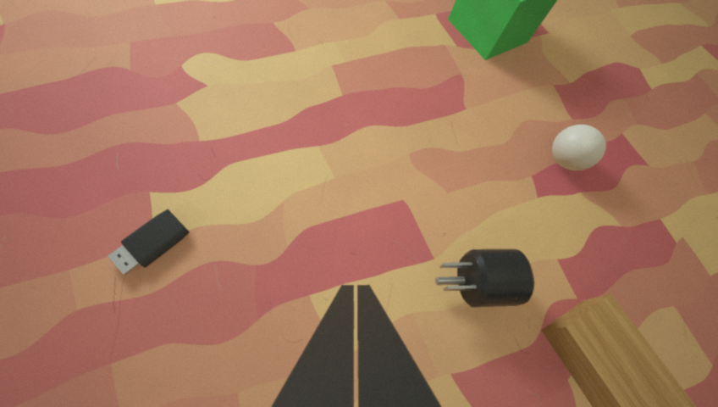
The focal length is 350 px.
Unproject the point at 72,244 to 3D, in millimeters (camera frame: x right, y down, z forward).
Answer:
(-158, 23, 191)

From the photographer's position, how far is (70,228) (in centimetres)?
19.4

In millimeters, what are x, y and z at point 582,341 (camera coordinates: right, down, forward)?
(120, 74, 188)

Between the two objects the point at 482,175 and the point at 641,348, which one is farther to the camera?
the point at 482,175

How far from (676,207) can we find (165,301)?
35.6cm

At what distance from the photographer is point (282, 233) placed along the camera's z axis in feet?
0.692

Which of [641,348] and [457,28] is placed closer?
[641,348]

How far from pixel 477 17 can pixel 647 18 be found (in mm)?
218

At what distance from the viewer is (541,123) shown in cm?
27.9

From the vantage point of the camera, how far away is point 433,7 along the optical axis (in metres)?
0.318

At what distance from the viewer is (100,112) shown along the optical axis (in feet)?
0.743

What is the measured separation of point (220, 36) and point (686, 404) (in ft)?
1.223

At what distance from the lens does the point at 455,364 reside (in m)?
0.194

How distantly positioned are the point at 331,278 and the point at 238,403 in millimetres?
77

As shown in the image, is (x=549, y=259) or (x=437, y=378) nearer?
(x=437, y=378)

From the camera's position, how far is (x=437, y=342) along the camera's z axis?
7.78 inches

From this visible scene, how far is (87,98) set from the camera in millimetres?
229
